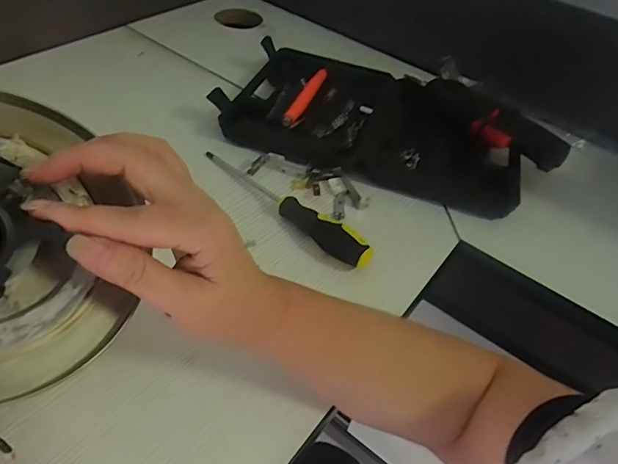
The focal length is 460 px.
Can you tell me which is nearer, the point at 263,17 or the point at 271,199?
the point at 271,199

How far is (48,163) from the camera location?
21.1cm

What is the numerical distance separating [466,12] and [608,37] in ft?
0.74

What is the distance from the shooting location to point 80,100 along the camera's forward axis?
60.6 cm

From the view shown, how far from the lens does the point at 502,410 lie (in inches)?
12.21

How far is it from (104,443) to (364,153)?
0.36m

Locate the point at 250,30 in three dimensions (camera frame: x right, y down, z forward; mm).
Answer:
(-96, -333, 757)

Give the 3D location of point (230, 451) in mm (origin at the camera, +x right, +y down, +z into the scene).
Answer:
(-54, 149, 312)

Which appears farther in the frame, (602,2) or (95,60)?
(95,60)

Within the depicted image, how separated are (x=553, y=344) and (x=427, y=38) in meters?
0.61

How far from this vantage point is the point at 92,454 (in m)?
0.30

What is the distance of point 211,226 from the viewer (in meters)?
0.23

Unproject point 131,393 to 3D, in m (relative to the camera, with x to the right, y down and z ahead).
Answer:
(-0.125, 0.114, 0.322)

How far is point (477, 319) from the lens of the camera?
1.816ft

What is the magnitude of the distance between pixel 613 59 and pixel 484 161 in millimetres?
266

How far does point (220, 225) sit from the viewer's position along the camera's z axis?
232 mm

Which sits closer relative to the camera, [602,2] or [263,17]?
[602,2]

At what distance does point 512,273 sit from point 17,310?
1.339 ft

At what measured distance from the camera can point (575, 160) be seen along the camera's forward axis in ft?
1.90

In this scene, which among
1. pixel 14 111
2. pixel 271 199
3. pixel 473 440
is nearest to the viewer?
pixel 14 111

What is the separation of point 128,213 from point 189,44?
1.841ft

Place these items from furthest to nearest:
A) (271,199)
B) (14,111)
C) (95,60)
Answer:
(95,60)
(271,199)
(14,111)

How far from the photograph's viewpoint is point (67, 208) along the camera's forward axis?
0.671 feet
